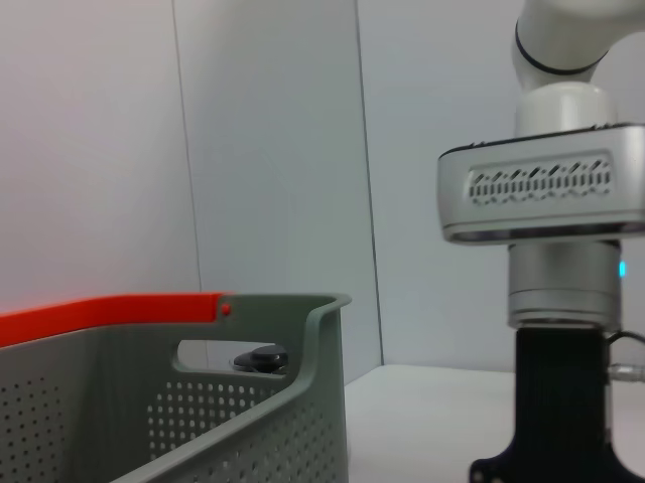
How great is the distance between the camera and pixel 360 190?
2.976 feet

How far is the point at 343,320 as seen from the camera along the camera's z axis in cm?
86.1

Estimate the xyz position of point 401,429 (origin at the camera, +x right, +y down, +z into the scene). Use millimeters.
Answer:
(95, 203, 683)

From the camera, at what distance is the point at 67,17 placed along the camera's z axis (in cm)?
51.0

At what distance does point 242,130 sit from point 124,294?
0.834ft

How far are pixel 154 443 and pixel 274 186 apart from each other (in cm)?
33.8

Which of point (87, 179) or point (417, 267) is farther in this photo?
point (417, 267)

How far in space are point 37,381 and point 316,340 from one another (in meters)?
0.249

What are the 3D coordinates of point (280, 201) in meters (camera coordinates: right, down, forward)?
(-0.043, -0.054, 0.745)

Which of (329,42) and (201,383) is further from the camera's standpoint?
(329,42)

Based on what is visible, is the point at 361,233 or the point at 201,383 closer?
the point at 201,383

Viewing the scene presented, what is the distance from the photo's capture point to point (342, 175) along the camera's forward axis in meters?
0.864

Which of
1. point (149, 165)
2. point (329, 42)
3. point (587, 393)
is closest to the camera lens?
point (587, 393)

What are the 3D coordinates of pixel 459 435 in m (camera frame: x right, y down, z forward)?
(0.151, 0.200, 0.652)

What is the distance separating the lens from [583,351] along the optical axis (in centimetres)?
32.7

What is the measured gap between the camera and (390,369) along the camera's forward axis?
92.6 centimetres

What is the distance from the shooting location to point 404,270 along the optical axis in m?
0.923

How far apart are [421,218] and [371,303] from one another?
0.149 meters

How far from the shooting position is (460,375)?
0.865m

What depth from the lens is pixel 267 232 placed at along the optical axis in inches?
28.47

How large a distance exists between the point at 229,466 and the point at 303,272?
1.653ft

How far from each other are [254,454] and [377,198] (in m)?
0.663

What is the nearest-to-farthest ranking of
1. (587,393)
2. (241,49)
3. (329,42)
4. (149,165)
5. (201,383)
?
(587,393), (201,383), (149,165), (241,49), (329,42)
